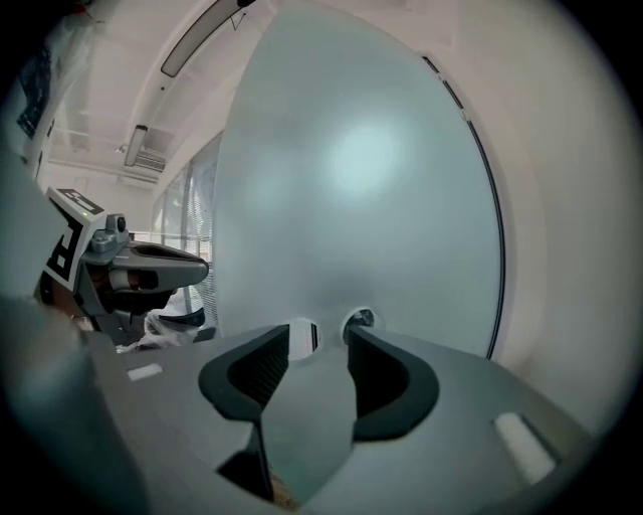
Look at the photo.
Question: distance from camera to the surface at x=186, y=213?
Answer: 1.229 m

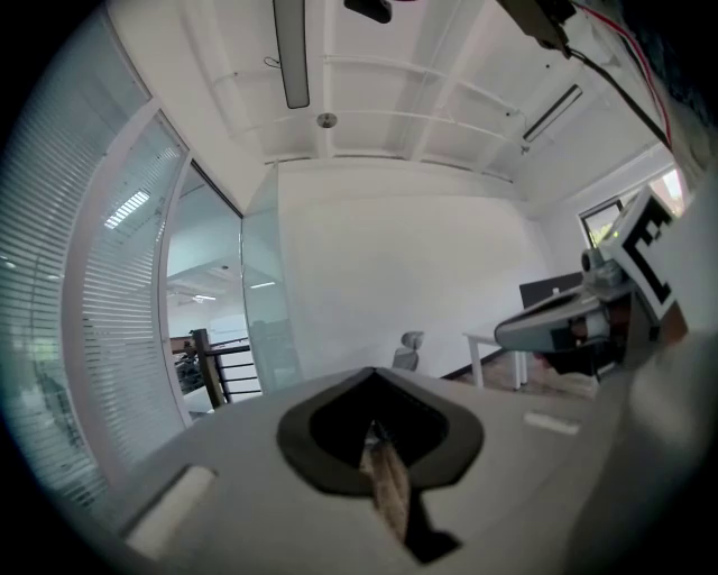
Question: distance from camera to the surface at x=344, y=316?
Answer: 1.617 m

